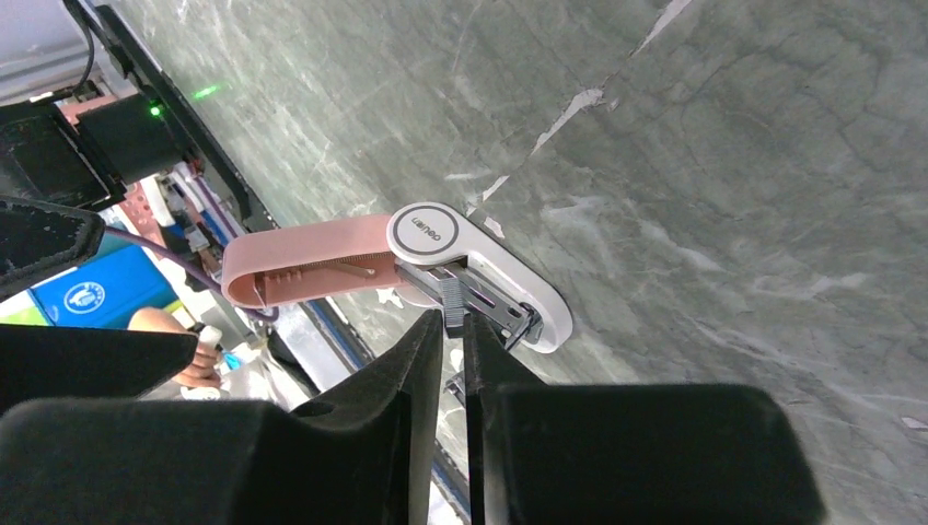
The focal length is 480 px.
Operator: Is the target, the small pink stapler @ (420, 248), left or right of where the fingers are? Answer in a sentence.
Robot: For alignment with the small pink stapler @ (420, 248), the direction of travel is left.
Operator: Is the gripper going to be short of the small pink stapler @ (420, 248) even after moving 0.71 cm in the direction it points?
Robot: yes
